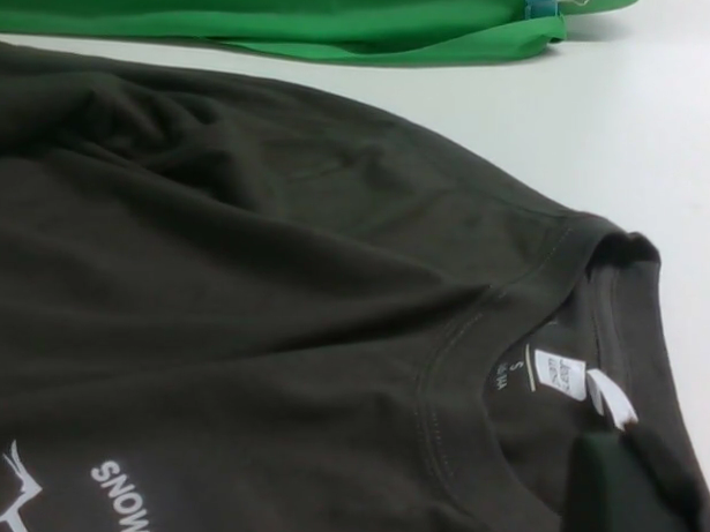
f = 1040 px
(1) I want to know how far pixel (91, 139) is from the camera. I need it in centimetres. Round it.
Solution: around 52 cm
(2) Give me the depth of pixel (251, 151). I need it in centimetres. Round it.
Solution: around 51 cm
(3) Tell me the distance from the viewpoint to pixel (592, 300). I need it in centimetres. Round it.
Solution: around 43 cm
(4) How far does pixel (148, 397) lie from the point of view of this shot? I need it in centimetres. Round it.
Solution: around 37 cm
